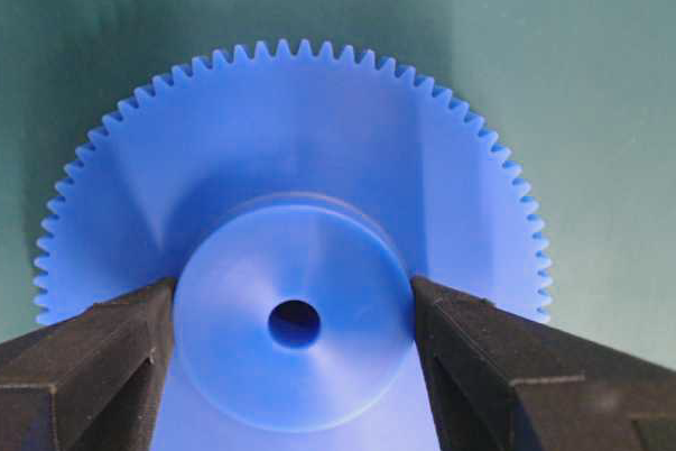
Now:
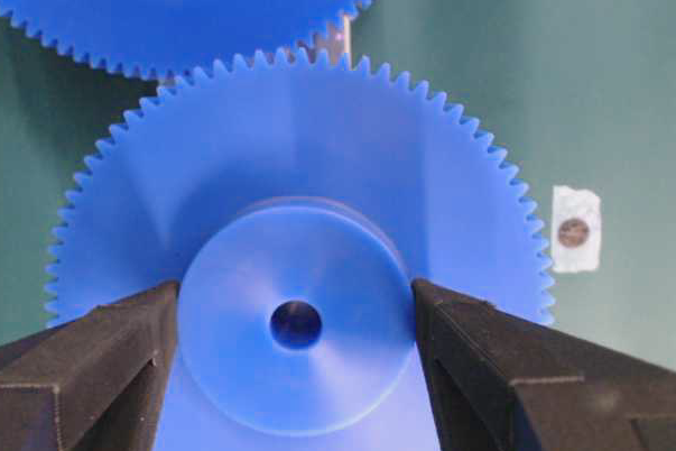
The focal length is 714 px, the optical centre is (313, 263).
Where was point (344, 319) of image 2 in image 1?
moved
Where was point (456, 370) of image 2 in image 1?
on the gripper
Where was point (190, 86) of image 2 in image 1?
moved
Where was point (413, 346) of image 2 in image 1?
moved
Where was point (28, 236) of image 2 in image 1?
out of view
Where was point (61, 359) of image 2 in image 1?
on the gripper
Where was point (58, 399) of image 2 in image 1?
on the gripper
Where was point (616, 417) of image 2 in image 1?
on the gripper
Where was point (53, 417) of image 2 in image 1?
on the gripper
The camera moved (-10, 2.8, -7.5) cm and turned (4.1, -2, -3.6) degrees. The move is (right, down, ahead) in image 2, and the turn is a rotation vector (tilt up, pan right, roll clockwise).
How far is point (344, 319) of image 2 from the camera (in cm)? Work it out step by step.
Match in image 1: it moved, so can't triangulate
Depth ≈ 15.5 cm
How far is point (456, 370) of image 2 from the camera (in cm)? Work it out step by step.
Match in image 1: it moves with the camera, so can't triangulate
Depth ≈ 12.4 cm
